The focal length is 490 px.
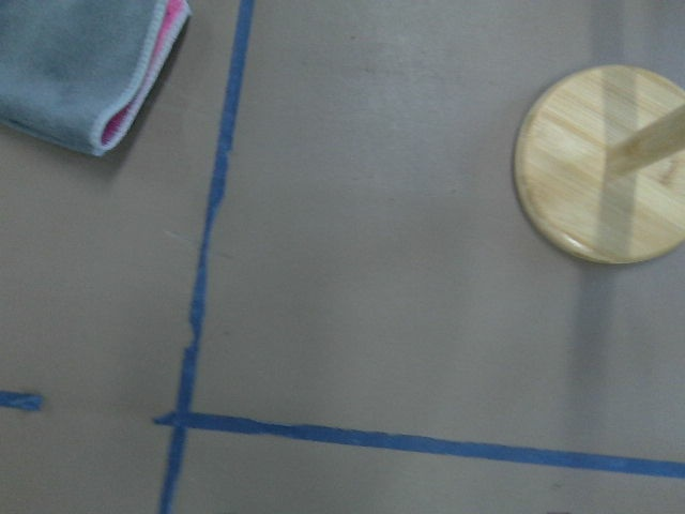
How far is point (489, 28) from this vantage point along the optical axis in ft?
1.133

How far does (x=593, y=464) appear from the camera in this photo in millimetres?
318

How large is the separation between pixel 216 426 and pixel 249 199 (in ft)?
0.489

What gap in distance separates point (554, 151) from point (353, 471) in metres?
0.246

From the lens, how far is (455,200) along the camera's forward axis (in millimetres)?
334

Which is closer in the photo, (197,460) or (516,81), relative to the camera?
(197,460)

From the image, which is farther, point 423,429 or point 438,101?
point 438,101

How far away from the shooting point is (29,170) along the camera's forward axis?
0.332m

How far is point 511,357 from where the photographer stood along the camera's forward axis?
1.063 ft

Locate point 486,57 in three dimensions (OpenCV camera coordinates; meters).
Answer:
(0.099, -0.138, 0.343)

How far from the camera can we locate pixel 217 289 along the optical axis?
1.070 ft

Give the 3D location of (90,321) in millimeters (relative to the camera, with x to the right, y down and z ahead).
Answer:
(-166, 43, 323)

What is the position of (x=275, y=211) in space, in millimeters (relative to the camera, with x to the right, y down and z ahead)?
(-46, -29, 331)

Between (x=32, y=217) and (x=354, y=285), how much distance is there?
219mm

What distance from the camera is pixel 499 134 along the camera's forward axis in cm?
33.8

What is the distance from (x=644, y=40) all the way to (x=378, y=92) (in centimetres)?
19.2

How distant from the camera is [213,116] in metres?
0.337

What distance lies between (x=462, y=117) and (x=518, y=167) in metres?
0.051

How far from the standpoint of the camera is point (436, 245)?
0.331 metres

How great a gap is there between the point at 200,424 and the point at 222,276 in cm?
9.6
